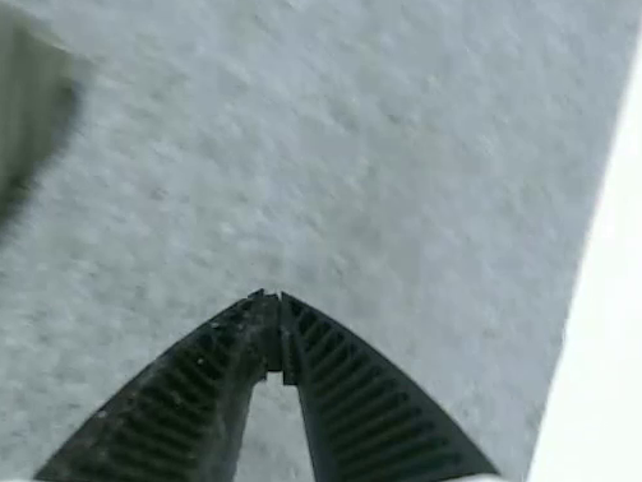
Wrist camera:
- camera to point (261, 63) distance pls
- about 11.6 in
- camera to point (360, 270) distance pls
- about 13.4 in
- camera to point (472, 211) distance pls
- about 15.3 in
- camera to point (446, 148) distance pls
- about 14.6 in
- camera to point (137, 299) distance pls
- about 10.5 in
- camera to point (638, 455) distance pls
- about 16.5 in
